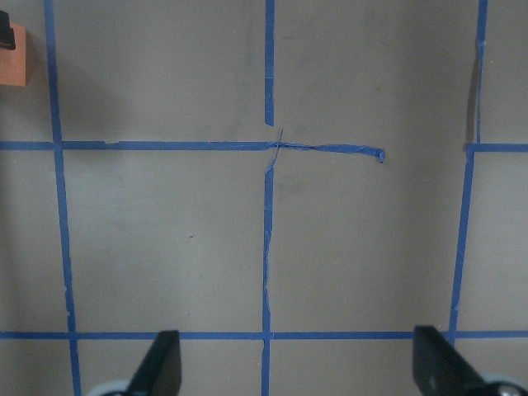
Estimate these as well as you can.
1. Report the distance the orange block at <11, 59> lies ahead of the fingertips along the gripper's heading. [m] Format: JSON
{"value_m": 0.263}
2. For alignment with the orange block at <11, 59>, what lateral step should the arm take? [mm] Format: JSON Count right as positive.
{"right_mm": -285}
